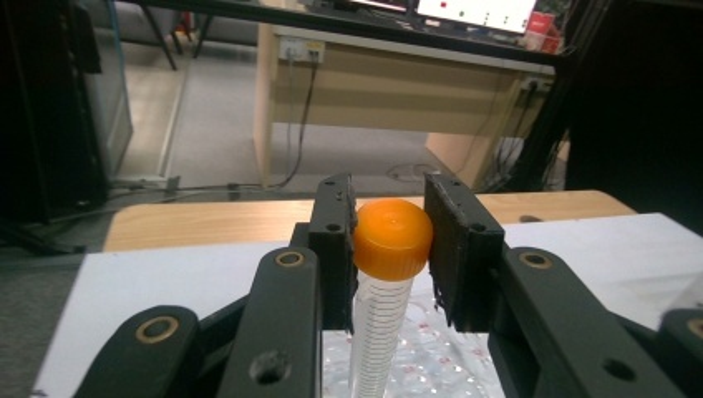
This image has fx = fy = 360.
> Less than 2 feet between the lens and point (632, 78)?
no
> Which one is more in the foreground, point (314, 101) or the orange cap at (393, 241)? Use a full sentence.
Between the orange cap at (393, 241) and point (314, 101), the nearer to the camera turns out to be the orange cap at (393, 241).
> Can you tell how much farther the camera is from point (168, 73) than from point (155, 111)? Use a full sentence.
Along the optical axis, point (168, 73) is offset behind point (155, 111) by 2.1 feet.
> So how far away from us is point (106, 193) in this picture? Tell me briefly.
The camera sees point (106, 193) at a depth of 4.3 feet.
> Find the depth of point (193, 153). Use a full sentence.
Relative to the camera, point (193, 153) sits at a depth of 6.1 feet.
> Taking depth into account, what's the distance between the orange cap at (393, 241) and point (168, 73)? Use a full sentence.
The vector from the orange cap at (393, 241) to point (168, 73) has a length of 10.6 feet.
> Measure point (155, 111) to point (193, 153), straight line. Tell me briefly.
The distance of point (155, 111) from point (193, 153) is about 1.9 feet.
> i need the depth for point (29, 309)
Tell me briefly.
Looking through the camera, point (29, 309) is about 3.2 feet away.
